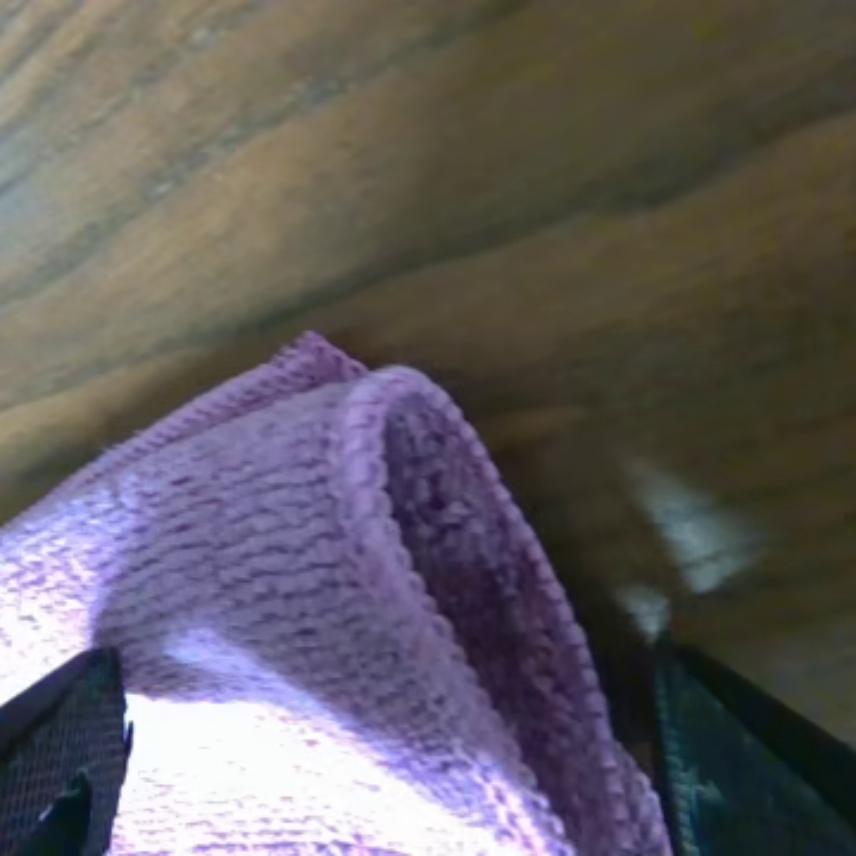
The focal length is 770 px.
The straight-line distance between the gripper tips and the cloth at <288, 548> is 3 centimetres.
